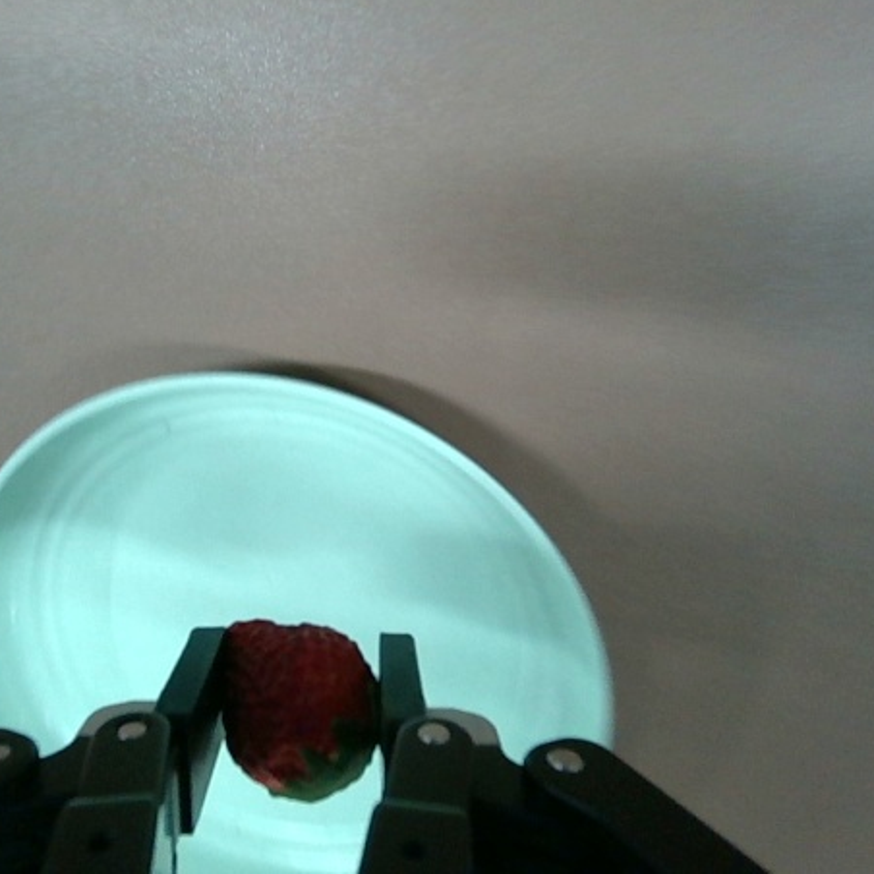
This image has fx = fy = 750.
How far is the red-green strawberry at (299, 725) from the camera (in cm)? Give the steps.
Real span ~ 3.1 cm
Edges: (299, 625), (299, 799)
Apparent span = 799 - 625 = 174 px
Distance from the camera = focal length * real span / apparent span = 750 * 3.1 / 174 = 13.4 cm
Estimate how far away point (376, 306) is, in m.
0.205
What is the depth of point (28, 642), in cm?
25.0
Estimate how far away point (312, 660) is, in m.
0.141
